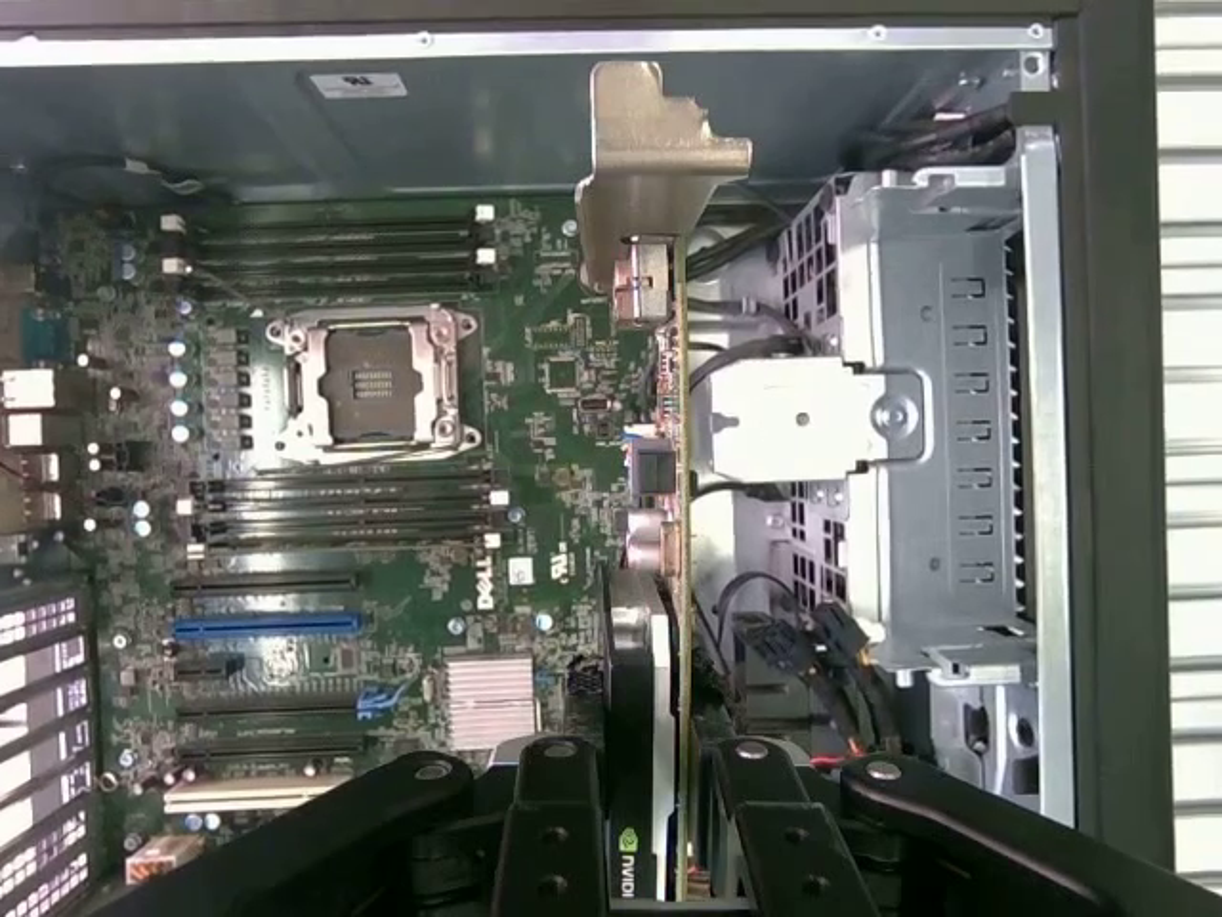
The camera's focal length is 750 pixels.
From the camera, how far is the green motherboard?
Measured from the camera, the green motherboard is 368 millimeters away.
